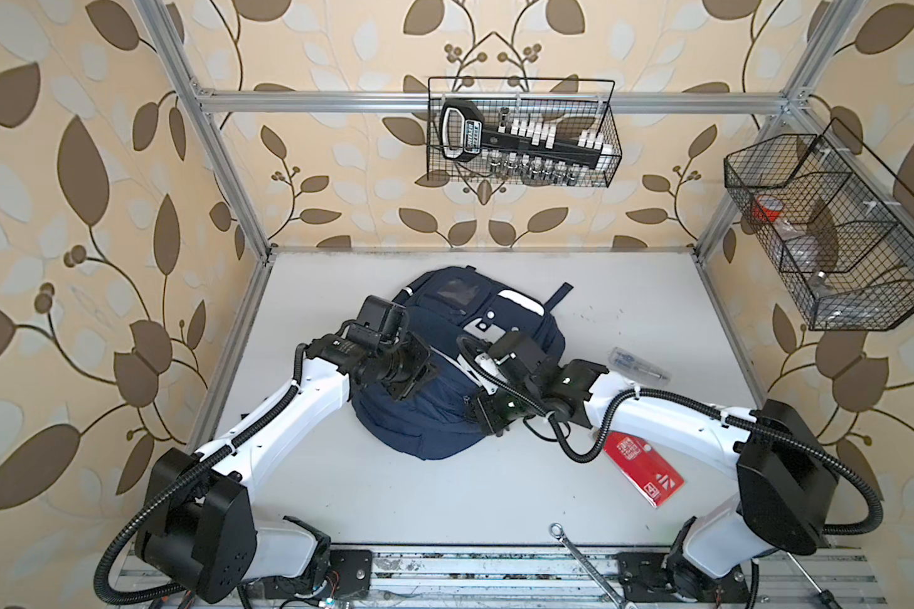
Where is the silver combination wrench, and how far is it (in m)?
(557, 531), 0.799 m
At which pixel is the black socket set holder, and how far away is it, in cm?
(464, 134), 87.6 cm
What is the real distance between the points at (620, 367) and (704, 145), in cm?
52.8
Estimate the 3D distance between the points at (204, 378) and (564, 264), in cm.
89.9
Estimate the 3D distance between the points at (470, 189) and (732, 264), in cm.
69.0
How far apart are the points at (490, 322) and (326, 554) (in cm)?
51.9
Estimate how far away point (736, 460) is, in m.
0.452
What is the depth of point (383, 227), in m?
1.219
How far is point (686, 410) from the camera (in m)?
0.507
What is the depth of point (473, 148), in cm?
89.6
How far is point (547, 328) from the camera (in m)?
1.012
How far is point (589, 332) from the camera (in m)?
1.070
